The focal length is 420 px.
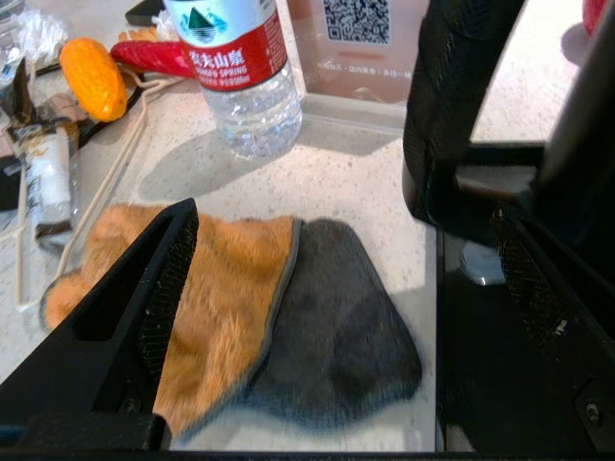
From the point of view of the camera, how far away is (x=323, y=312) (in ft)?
0.719

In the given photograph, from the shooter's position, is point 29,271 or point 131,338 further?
point 29,271

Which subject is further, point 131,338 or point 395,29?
point 395,29

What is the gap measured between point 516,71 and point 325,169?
0.541 ft

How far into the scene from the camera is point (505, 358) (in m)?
0.191

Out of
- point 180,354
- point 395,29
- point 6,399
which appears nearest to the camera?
point 6,399

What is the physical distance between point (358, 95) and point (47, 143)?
9.26 inches

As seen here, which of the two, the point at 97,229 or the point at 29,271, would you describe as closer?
the point at 97,229

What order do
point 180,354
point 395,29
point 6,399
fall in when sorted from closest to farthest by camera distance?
point 6,399, point 180,354, point 395,29

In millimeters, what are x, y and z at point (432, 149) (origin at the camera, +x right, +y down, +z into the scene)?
(39, -25, 131)

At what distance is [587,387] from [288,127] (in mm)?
256

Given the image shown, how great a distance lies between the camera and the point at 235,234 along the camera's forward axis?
225mm

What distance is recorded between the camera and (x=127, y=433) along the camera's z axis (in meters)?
0.060

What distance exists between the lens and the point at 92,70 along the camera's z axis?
35.3 cm

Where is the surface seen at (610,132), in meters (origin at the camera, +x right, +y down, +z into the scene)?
(0.093, -0.030, 0.127)

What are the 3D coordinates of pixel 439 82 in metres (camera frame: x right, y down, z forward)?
(0.036, -0.041, 0.115)

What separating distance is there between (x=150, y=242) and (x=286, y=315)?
0.407 feet

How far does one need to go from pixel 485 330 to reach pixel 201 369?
13.4cm

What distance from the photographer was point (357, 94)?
0.321m

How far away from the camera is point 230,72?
9.93 inches

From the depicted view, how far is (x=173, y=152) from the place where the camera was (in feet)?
1.096

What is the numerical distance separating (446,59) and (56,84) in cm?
45.7

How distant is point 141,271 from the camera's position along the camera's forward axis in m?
0.101
